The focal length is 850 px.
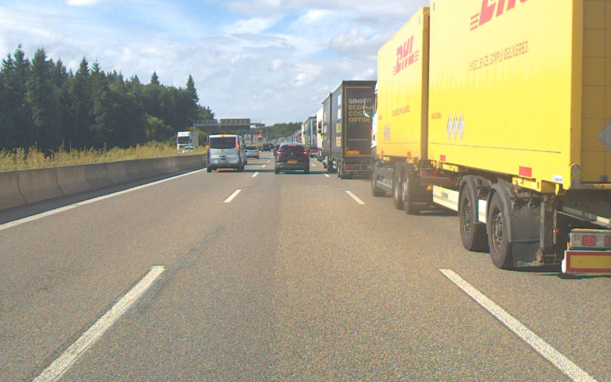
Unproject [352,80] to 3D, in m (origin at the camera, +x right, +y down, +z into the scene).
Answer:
(1.96, -4.38, 35.27)

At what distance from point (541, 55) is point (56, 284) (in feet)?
18.8

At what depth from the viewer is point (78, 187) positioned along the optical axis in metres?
26.1

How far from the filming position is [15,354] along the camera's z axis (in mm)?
6138

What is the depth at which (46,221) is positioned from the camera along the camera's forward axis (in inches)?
641

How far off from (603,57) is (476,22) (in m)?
4.34

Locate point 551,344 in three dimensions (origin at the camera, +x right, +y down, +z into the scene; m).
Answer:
(1.91, 1.14, 6.68)

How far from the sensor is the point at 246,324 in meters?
7.30

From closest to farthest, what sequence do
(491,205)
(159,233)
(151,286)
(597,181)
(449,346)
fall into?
(449,346), (597,181), (151,286), (491,205), (159,233)

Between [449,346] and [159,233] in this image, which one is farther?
[159,233]

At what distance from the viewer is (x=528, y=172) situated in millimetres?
9357

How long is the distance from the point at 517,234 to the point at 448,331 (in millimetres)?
3568

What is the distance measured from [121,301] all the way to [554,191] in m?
4.52

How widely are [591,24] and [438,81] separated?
7064 millimetres

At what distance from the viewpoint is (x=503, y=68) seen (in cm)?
1062

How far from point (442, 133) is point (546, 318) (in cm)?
716

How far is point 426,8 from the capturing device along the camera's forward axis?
16.5 metres

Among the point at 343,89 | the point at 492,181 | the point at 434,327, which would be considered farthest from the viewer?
the point at 343,89

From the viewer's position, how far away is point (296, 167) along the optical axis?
141 ft

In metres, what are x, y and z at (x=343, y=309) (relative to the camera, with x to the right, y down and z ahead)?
(0.35, 1.05, 8.00)

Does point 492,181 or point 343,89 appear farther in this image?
point 343,89

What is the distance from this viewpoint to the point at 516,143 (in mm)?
9984

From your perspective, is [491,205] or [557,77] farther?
[491,205]
